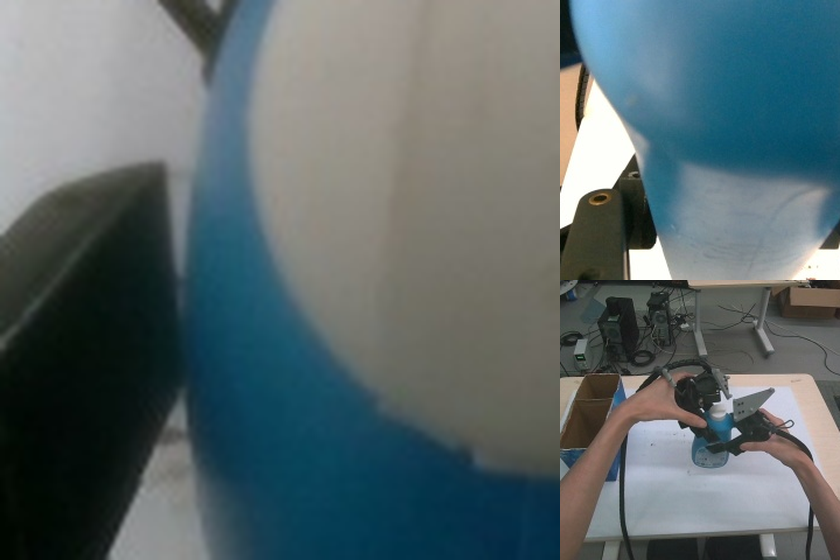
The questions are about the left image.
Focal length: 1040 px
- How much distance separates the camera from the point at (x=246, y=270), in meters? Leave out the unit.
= 0.093
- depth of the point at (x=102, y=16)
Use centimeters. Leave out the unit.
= 33.7
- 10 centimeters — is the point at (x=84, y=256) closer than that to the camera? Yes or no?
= yes
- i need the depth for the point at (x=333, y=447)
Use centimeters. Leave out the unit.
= 9.1
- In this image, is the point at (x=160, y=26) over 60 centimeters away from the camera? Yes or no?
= no
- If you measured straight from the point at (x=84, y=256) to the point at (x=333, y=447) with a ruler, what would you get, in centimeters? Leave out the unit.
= 2.6
